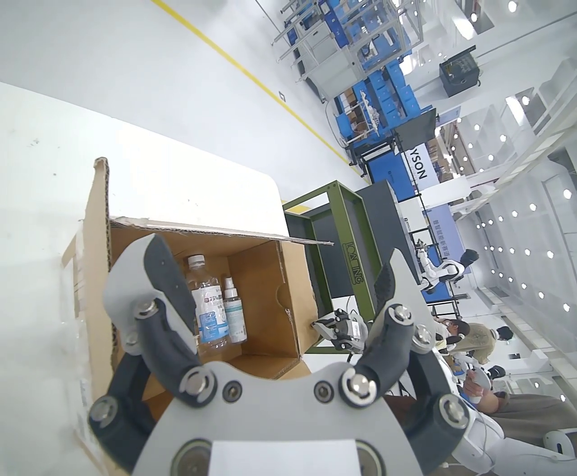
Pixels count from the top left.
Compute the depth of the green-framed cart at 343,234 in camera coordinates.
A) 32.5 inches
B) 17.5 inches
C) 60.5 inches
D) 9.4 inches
A
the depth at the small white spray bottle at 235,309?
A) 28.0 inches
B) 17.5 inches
B
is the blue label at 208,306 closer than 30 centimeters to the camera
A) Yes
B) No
B
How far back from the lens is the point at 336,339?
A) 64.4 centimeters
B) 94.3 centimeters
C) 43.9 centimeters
C
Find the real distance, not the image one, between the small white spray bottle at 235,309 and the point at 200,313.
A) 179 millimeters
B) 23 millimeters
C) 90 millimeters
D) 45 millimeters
C
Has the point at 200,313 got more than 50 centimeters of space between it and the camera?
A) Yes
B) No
B
